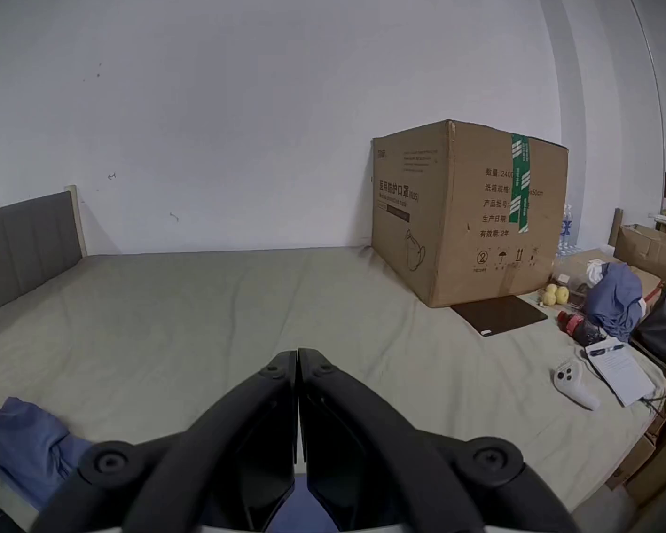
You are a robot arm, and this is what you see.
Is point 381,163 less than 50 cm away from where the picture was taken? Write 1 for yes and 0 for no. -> 0
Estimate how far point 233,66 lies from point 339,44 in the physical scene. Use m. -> Roughly 0.48 m.
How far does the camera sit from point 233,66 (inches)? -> About 34 in.
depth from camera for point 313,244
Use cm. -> Point 313,244 sits about 124 cm away.
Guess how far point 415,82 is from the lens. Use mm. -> About 1026 mm.
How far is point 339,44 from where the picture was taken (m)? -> About 0.91 m from the camera.
